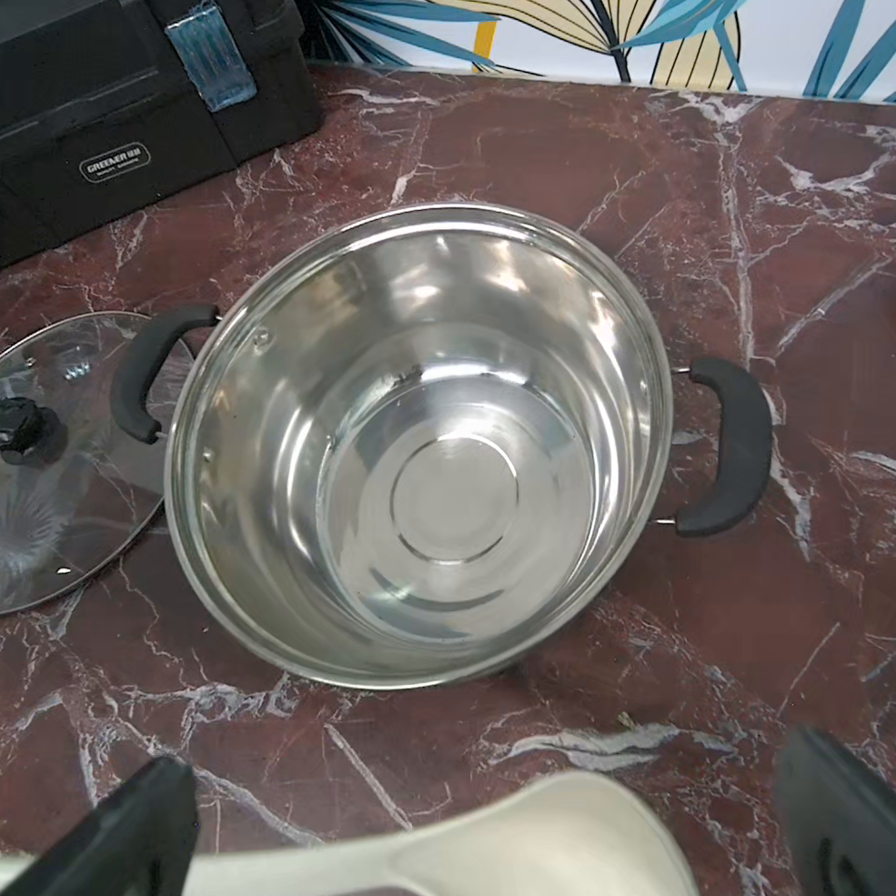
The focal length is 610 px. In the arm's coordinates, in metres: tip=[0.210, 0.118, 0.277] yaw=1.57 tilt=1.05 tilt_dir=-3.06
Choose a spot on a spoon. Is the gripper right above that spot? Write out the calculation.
Spoon: pixel (557, 874)
Spot straight below the gripper: (538, 802)
Gap right in the picture ≈ 0.004 m
Gap up in the picture ≈ -0.017 m
Picture right, in the arm's axes = (cos(yaw), sin(yaw)) = (cos(1.57), sin(1.57)) = (0.001, 1.000)
Picture up, in the arm's axes = (-sin(yaw), cos(yaw)) = (-1.000, 0.001)
Move = gap right · picture right + gap up · picture up = 0.004 · (0.001, 1.000) + (-0.017) · (-1.000, 0.001) = (0.017, 0.004) m
Goal = tip + move = (0.210, 0.118) + (0.017, 0.004) = (0.227, 0.122) m
Distance to move = √(0.017² + 0.004²) = 0.017 m
Lined up (within 0.02 m)? 0.017 < 0.02, so yes
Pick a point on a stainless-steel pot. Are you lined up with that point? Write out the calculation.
Stainless-steel pot: pixel (417, 454)
Spot straight below the gripper: (538, 802)
Gap right in the picture ≈ -0.088 m
Gap up in the picture ≈ 0.203 m
Picture right, in the arm's axes = (cos(yaw), sin(yaw)) = (cos(1.57), sin(1.57)) = (0.001, 1.000)
Picture up, in the arm's axes = (-sin(yaw), cos(yaw)) = (-1.000, 0.001)
Move = gap right · picture right + gap up · picture up = -0.088 · (0.001, 1.000) + 0.203 · (-1.000, 0.001) = (-0.203, -0.088) m
Goal = tip + move = (0.210, 0.118) + (-0.203, -0.088) = (0.007, 0.030) m
Distance to move = √((-0.203)² + (-0.088)²) = 0.221 m
Lined up (within 0.02 m)? 0.221 ≥ 0.02, so no
